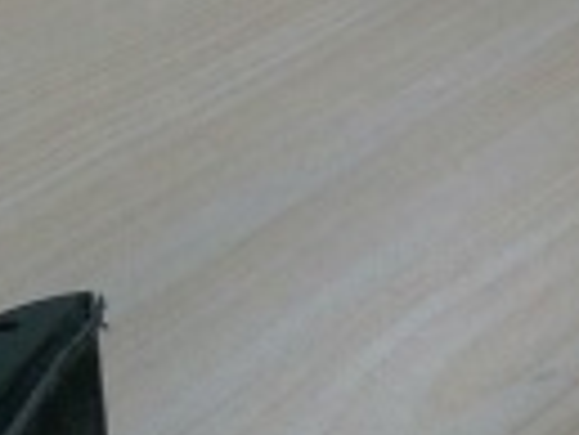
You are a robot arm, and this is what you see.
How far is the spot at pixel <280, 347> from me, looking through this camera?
Approx. 15.3 cm.
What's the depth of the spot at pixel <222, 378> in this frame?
Approx. 14.9 cm.
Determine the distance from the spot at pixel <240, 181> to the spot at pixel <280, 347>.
Approx. 3.4 cm.
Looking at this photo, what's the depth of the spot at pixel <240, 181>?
Approx. 17.3 cm.
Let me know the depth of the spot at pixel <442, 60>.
Approx. 19.5 cm.
